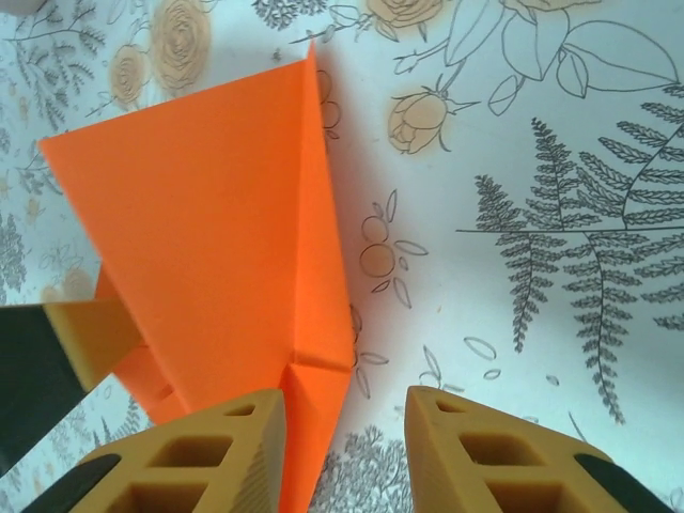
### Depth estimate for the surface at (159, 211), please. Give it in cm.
Approximately 13 cm

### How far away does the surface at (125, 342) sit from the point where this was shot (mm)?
Approximately 169 mm

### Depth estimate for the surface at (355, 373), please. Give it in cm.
Approximately 15 cm

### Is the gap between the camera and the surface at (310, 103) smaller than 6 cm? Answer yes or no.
No

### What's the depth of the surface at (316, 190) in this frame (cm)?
Approximately 14 cm

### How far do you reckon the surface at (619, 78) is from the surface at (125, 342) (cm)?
Approximately 18 cm

